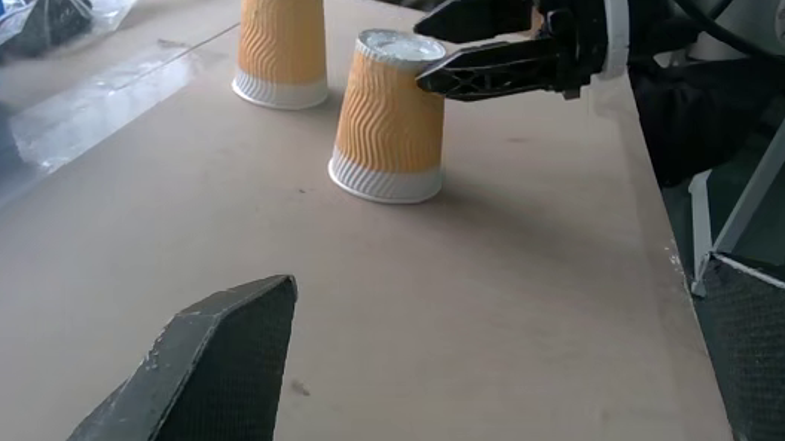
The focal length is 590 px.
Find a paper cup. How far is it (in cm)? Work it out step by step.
Pixel: (283, 54)
Edge pixels: (241, 33), (325, 42)
Size in the image = √((325 − 241)² + (42 − 33)²) = 84 px
True size ≈ 5.7 cm
Depth = focal length × true size / size in the image = 590 × 5.7 / 84 = 40.0 cm
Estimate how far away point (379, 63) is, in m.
0.31
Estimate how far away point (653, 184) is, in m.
0.43
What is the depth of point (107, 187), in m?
0.31
